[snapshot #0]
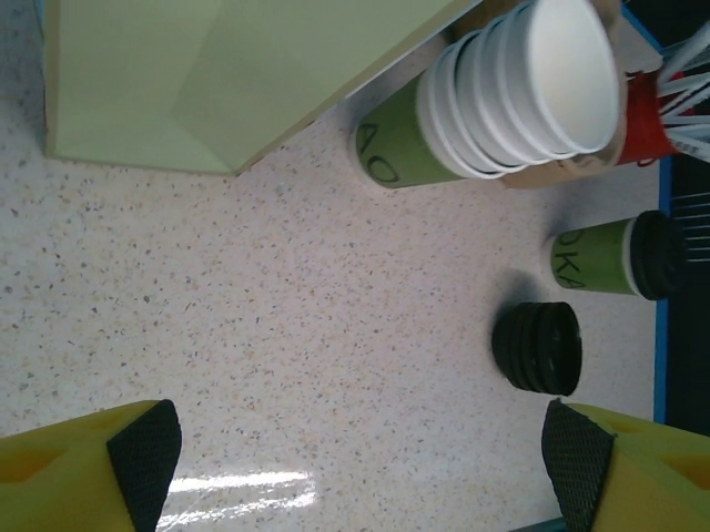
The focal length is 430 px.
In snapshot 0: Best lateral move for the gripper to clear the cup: left.
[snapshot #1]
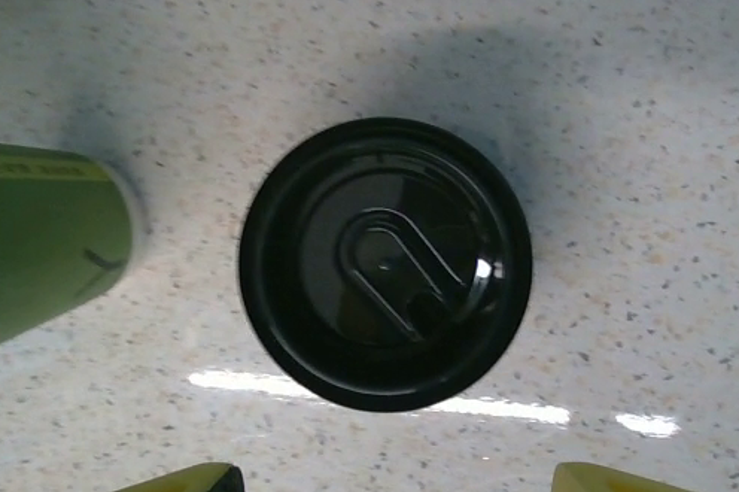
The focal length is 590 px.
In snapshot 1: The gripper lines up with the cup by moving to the left.
